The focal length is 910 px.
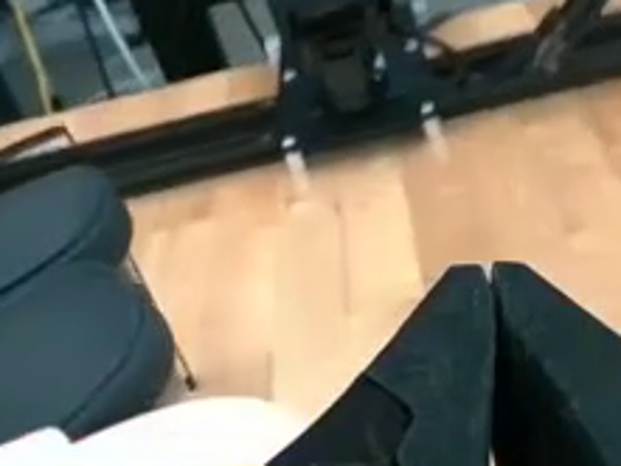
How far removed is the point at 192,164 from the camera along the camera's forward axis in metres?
0.722

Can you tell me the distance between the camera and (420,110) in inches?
26.84

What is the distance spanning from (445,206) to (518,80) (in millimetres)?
137

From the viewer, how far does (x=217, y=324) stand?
0.585 metres

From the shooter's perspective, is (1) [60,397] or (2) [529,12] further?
(2) [529,12]

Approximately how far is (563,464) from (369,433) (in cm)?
1.7

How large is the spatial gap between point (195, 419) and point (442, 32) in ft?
1.838

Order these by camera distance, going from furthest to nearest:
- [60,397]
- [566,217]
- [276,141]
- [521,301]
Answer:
[276,141] → [566,217] → [60,397] → [521,301]

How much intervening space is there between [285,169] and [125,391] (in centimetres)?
41.9

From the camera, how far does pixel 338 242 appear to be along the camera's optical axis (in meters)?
0.615

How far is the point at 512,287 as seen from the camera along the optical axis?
9.4 centimetres

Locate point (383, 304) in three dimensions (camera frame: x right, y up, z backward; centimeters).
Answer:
(4.6, -4.2, -55.5)

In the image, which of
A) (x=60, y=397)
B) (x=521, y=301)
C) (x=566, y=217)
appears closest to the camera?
(x=521, y=301)

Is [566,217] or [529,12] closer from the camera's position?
[566,217]

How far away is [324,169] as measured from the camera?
0.692 m

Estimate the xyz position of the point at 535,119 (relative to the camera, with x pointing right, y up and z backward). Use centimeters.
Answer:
(16.9, 8.5, -66.5)

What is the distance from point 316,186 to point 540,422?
59.8cm

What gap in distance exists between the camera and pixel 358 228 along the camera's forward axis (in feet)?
2.043

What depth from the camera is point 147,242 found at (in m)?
0.677

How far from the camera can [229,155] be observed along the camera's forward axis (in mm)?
717

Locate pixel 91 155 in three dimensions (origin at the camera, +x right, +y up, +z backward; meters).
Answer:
(-0.177, 0.065, -0.768)

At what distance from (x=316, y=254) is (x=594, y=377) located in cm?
54.0
